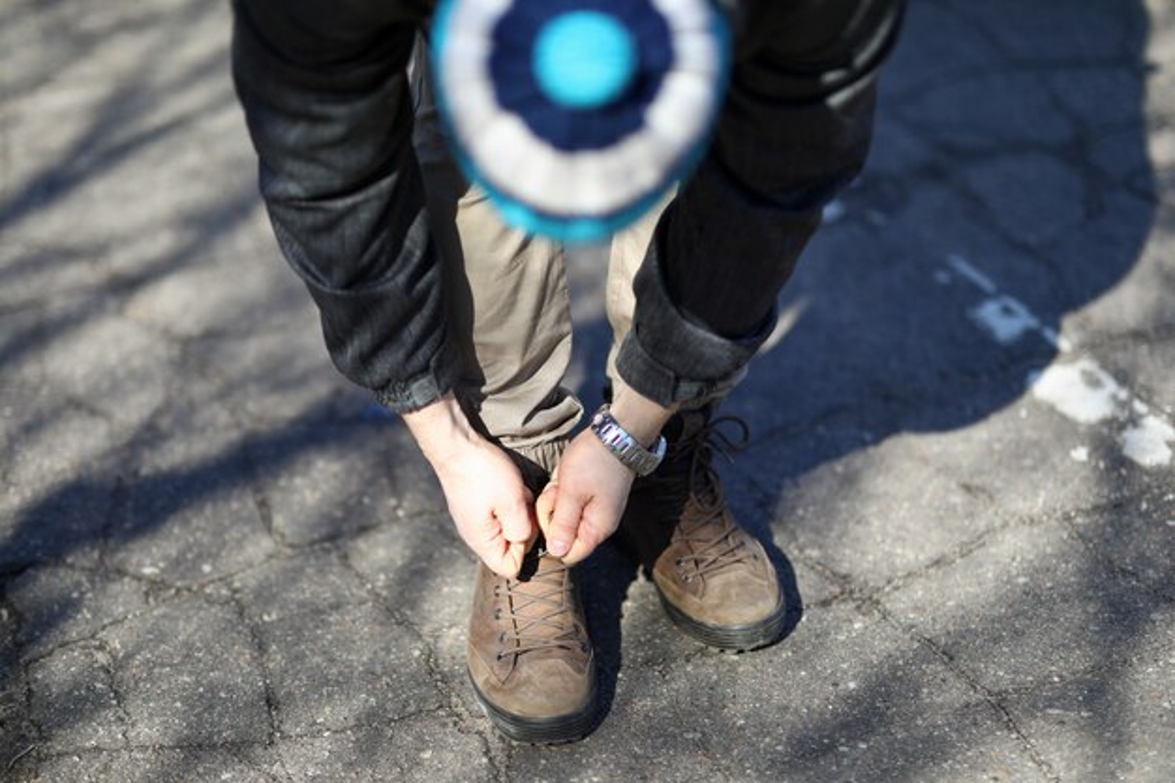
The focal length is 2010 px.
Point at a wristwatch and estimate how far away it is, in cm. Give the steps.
Position in the image: (625, 444)
Endpoints: (592, 417), (656, 468)
Span in pixels = √((656 − 592)² + (468 − 417)²) = 82 px
True span ≈ 7.5 cm
Distance from the camera = focal length × true span / span in pixels = 2010 × 7.5 / 82 = 183.8 cm
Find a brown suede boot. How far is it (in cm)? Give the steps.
Position in the image: (702, 543)
Endpoints: (667, 427), (738, 648)
Span in pixels = √((738 − 667)² + (648 − 427)²) = 232 px
True span ≈ 23.8 cm
Distance from the camera = focal length × true span / span in pixels = 2010 × 23.8 / 232 = 206.2 cm
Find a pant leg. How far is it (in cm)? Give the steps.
Position in the image: (496, 303)
Endpoints: (421, 40), (552, 468)
Span in pixels = √((552 − 421)² + (468 − 40)²) = 448 px
True span ≈ 43.4 cm
Distance from the camera = focal length × true span / span in pixels = 2010 × 43.4 / 448 = 194.7 cm
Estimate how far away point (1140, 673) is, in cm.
197.9
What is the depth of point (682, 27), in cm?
148.6
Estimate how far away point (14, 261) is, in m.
2.593
